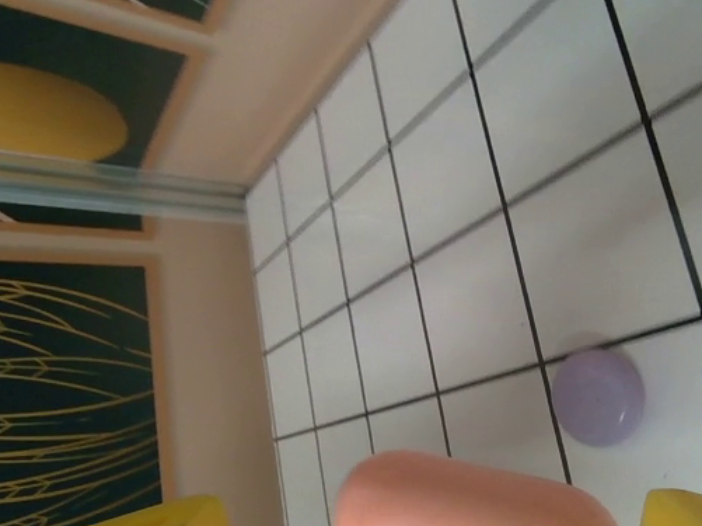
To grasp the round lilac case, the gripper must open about 5 centimetres.
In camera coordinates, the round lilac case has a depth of 27 centimetres.
